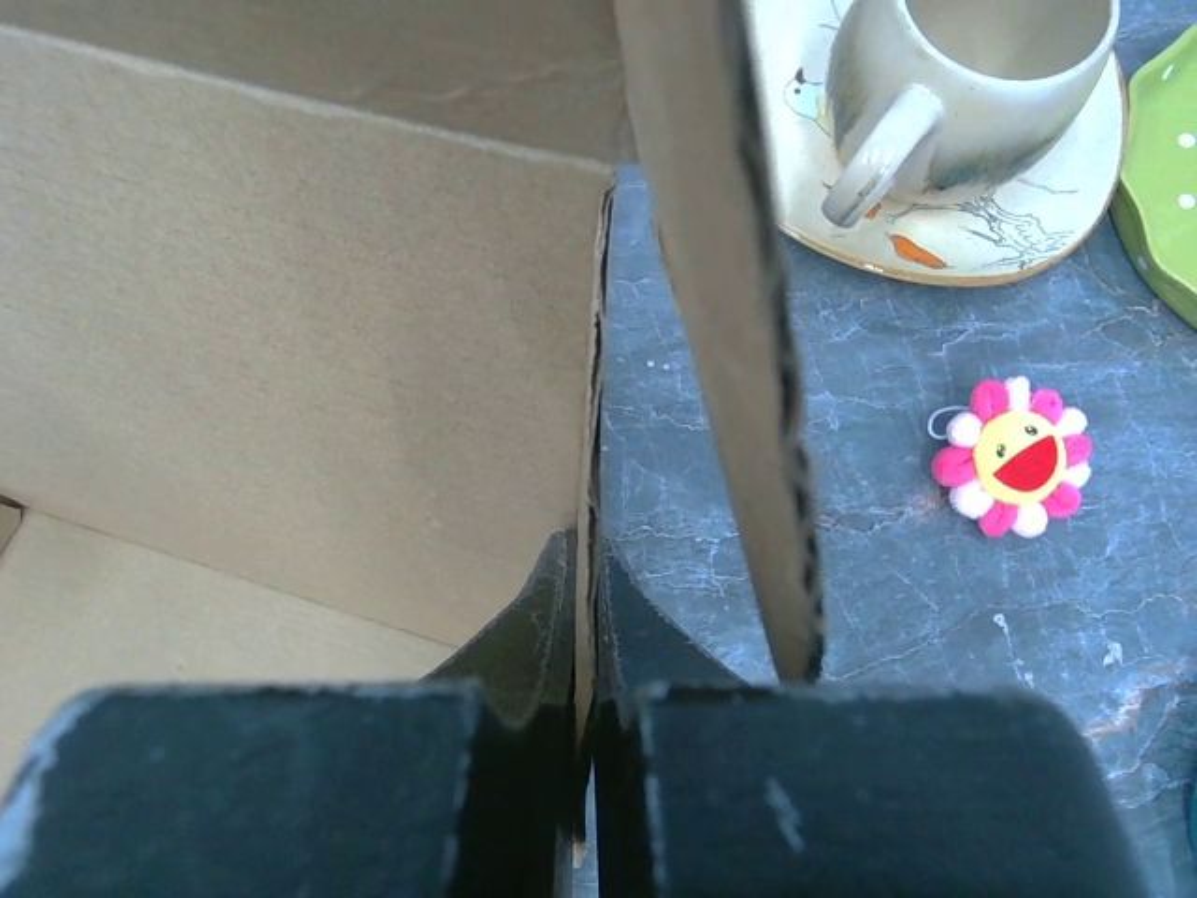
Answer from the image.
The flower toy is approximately 0.068 metres in width.
